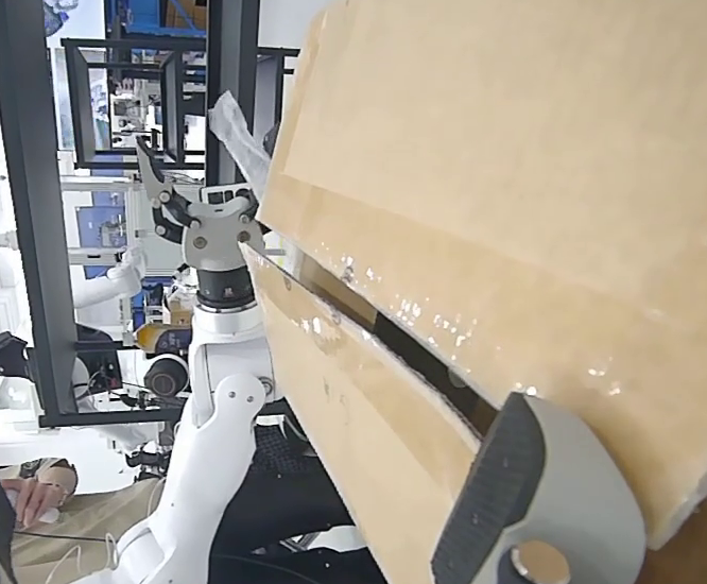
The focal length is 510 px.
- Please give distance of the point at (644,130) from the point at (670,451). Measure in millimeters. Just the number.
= 61
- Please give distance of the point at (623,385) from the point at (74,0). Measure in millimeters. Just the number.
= 3851
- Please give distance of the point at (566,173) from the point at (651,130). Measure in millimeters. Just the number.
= 19
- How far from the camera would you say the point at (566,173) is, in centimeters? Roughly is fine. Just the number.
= 12
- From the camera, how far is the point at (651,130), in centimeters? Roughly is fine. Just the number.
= 11
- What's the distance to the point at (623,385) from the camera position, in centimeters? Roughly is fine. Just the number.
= 10
